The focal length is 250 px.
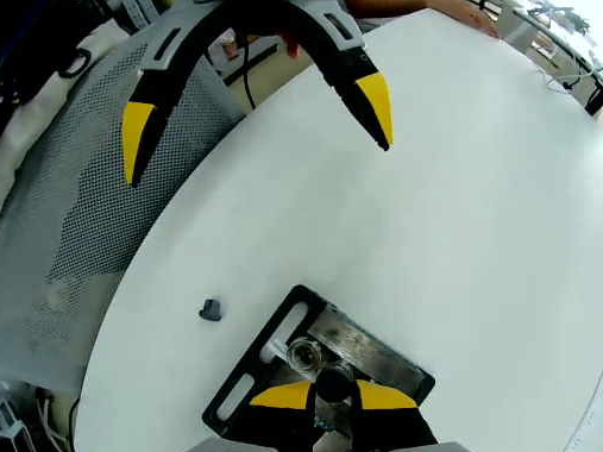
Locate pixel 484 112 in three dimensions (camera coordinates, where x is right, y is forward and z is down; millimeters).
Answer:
(224, 237, -158)

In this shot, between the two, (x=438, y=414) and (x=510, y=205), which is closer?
(x=438, y=414)

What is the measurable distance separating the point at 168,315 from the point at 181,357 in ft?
0.13

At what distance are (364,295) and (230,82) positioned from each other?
57.32 inches

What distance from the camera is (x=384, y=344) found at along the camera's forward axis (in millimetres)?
169

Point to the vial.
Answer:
(299, 352)

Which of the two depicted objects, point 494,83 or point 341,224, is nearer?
point 341,224

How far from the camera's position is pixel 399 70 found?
0.880ft

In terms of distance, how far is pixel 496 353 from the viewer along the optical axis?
150 mm

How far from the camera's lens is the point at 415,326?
0.17 metres

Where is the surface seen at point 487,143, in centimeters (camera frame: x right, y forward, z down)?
(20.5, 22.0, -10.4)

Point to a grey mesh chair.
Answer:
[68, 221]

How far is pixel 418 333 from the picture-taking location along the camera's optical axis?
16.9 centimetres

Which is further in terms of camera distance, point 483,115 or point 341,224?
point 483,115

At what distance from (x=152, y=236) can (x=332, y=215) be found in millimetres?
180

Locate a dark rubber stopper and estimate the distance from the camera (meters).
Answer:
(335, 383), 0.101 meters

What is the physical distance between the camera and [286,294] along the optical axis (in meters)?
0.19

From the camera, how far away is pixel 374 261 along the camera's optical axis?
0.19 m

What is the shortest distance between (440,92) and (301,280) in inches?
11.05

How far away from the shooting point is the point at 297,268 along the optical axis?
19.8 centimetres
